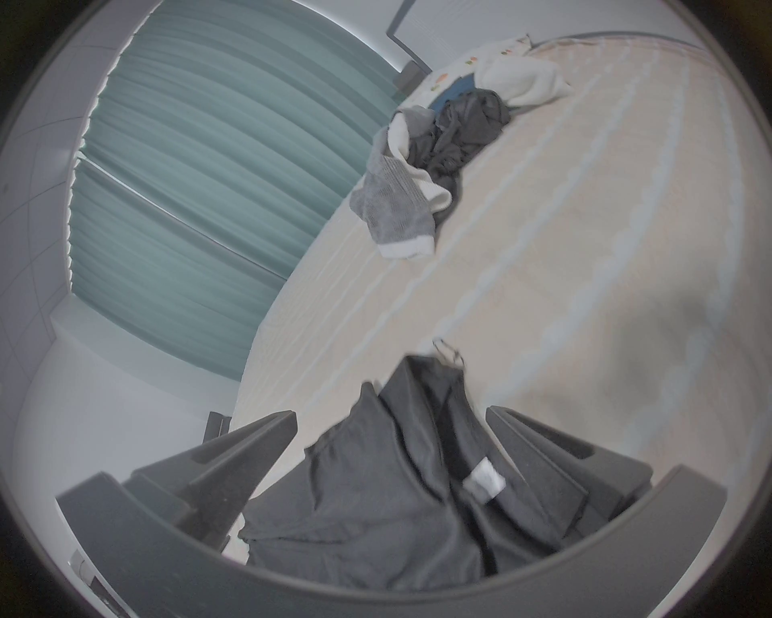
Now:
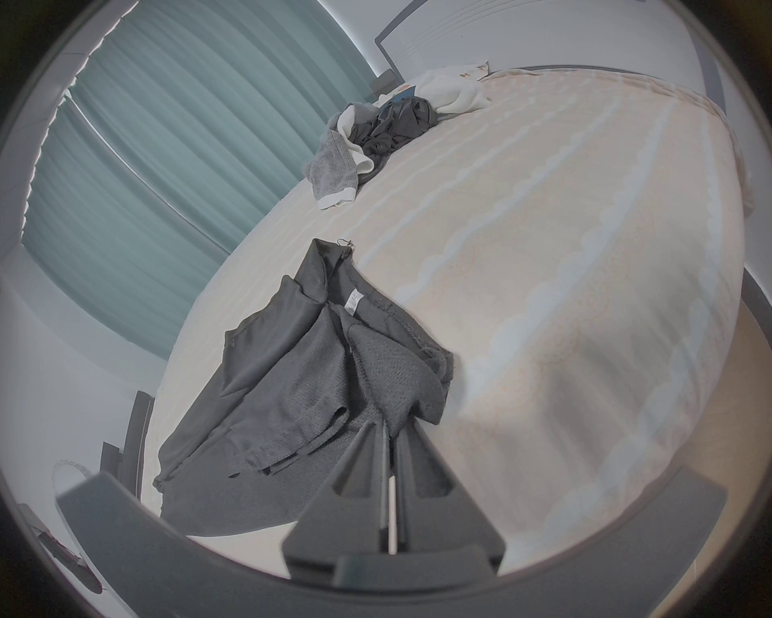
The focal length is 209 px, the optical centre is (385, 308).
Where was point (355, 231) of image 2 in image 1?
[458, 328]
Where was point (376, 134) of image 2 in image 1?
[440, 148]
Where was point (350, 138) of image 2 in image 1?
[409, 160]
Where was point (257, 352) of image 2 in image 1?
[349, 484]
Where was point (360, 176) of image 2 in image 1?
[435, 216]
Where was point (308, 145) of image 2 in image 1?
[343, 157]
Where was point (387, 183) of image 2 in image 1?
[483, 233]
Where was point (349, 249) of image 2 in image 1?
[459, 370]
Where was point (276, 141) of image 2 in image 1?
[310, 160]
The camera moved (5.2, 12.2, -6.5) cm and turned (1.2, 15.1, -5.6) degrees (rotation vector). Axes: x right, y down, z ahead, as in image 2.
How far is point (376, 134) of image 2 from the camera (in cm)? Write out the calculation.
In image 1: (440, 148)
Lens distortion: too large to triangulate
Depth by eye ~ 34.1 cm
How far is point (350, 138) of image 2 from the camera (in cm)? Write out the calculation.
In image 1: (409, 160)
Lens distortion: too large to triangulate
Depth by eye ~ 32.9 cm
